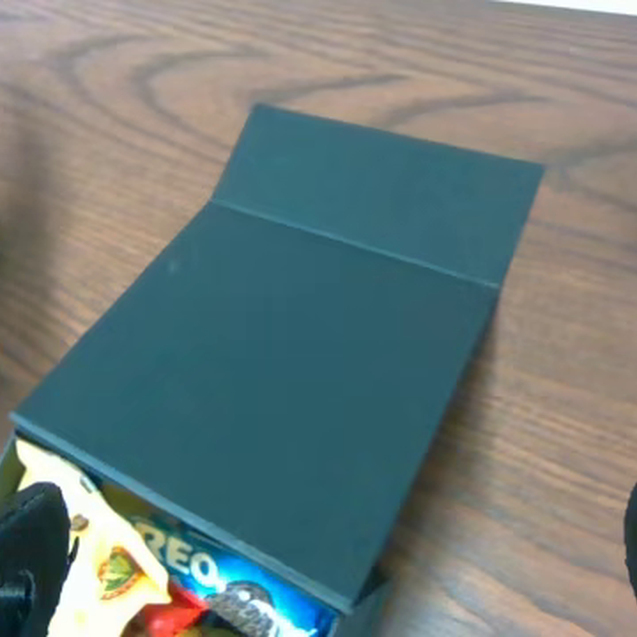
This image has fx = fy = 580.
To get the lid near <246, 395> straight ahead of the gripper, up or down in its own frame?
Down.
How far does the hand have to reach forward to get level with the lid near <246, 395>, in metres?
Approx. 0.177 metres.
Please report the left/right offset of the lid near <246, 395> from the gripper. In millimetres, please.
Left 47 millimetres.
